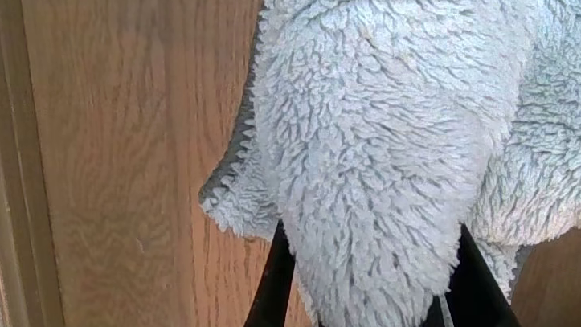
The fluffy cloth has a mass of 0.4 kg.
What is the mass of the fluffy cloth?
The fluffy cloth has a mass of 0.4 kg.

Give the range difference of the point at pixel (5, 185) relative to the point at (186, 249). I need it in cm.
-8.5

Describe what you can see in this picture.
A fluffy, pale blue-grey cloth fills much of the view, bunched up between two black gripper fingers at the bottom. Behind it is a brown wood-grain surface, with a raised strip running along the left side.

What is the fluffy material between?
Two black gripper fingers

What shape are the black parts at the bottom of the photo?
They are tapered, getting narrower towards the top.

